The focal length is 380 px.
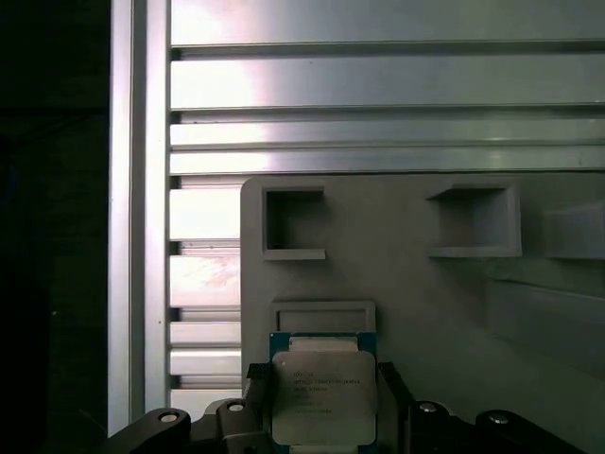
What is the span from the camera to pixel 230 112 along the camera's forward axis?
0.758ft

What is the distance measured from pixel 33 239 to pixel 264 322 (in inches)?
44.96

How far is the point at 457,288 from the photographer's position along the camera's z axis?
216 millimetres

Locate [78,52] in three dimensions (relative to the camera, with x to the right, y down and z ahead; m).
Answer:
(-0.649, -0.522, 1.086)

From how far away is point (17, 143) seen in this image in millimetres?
1019

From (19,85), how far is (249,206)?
48.85 inches

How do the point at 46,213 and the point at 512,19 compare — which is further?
the point at 46,213

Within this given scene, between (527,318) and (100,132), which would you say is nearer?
(527,318)

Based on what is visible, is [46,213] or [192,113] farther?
[46,213]

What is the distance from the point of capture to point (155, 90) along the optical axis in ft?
0.757

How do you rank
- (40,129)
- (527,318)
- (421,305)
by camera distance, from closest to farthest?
(527,318) → (421,305) → (40,129)

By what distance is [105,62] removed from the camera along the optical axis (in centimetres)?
108.2

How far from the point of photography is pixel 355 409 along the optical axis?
5.91 inches

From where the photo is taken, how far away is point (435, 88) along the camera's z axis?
227 millimetres

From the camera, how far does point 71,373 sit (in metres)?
1.060

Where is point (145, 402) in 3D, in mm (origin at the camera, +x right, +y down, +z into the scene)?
(-93, 103, 223)

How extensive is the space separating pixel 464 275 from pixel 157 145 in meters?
0.199

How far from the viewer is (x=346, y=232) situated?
21.9 cm

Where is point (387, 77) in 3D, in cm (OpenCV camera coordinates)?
(5.3, -9.4, 22.8)

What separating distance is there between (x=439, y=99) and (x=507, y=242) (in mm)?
99

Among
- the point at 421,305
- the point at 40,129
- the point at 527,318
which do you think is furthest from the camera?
the point at 40,129

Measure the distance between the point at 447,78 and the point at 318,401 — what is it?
0.198 metres

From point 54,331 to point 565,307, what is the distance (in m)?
1.249
